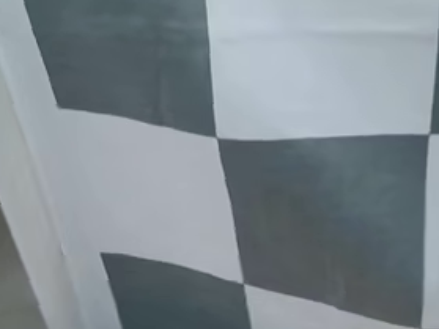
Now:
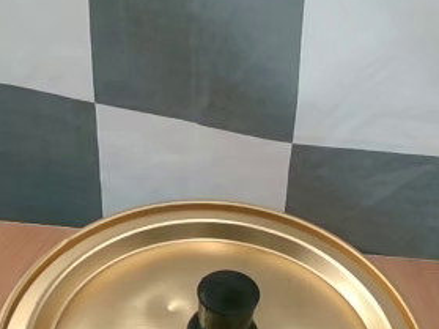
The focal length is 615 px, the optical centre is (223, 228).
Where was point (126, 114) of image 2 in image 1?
[271, 294]
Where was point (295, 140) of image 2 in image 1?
[423, 327]
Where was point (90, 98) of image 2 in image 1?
[239, 280]
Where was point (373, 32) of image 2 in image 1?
out of view
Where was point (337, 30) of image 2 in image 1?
out of view
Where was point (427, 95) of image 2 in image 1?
out of view
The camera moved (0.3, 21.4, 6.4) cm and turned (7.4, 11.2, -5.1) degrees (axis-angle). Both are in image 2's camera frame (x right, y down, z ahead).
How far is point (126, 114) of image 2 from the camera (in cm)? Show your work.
In image 1: (271, 294)
Lens distortion: small
Without the rotation = (271, 294) rotated by (-7.4, -11.2, 5.1) degrees = (140, 375)
Parallax in y = 375 - 114 = 261 px
Pixels from centre = 375 - 228 = 147 px
Depth = (focal length × move down - pixels from centre × move ahead) / parallax = (615 × 21.4 - 147 × 6.4) / 261 = (13161 - 940.8) / 261 = 12220.2 / 261 = 46.8 cm
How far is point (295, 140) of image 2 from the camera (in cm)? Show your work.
In image 1: (423, 327)
Lens distortion: small
Without the rotation = (423, 327) rotated by (-7.4, -11.2, 5.1) degrees = (288, 417)
Parallax in y = 417 - 140 = 277 px
Pixels from centre = 417 - 228 = 189 px
Depth = (focal length × move down - pixels from centre × move ahead) / parallax = (615 × 21.4 - 189 × 6.4) / 277 = (13161 - 1209.6) / 277 = 11951.4 / 277 = 43.1 cm
